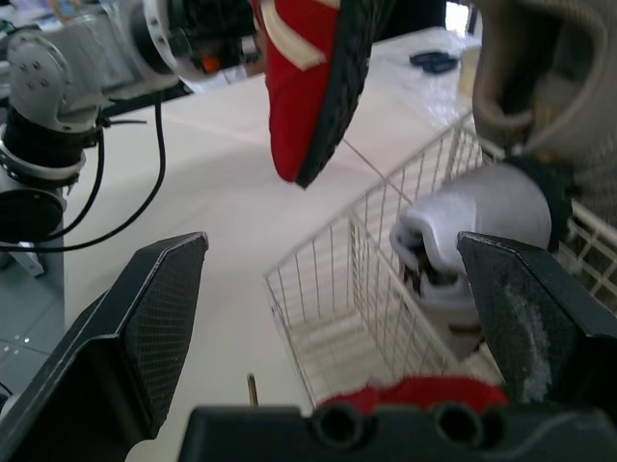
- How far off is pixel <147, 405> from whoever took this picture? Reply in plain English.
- The distance between the lens and pixel <147, 405> is 2.6 inches.
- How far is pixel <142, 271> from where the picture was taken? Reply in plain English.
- From the lens, pixel <142, 271> is about 2.7 inches away.
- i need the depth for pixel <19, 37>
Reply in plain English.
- The camera sees pixel <19, 37> at a depth of 10.1 inches.
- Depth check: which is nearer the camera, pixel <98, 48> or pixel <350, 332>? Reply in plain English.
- Measured from the camera, the closer of pixel <98, 48> and pixel <350, 332> is pixel <98, 48>.
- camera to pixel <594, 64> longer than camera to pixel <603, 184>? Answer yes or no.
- No
